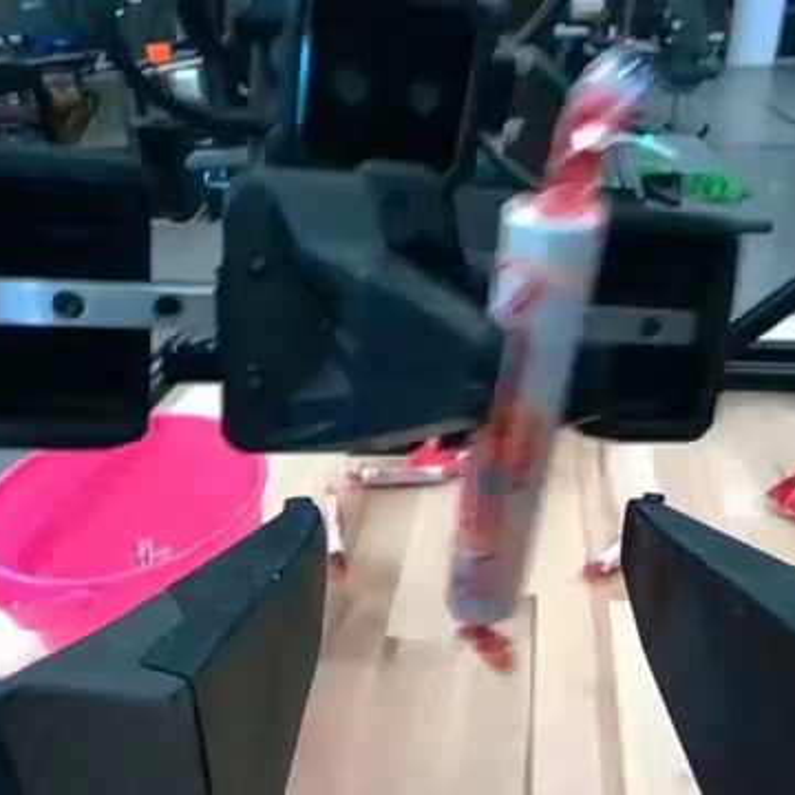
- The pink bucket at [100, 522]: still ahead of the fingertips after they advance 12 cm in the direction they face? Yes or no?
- Yes.
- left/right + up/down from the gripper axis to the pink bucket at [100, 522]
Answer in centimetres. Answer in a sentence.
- Go 19.9 cm left and 15.8 cm down.
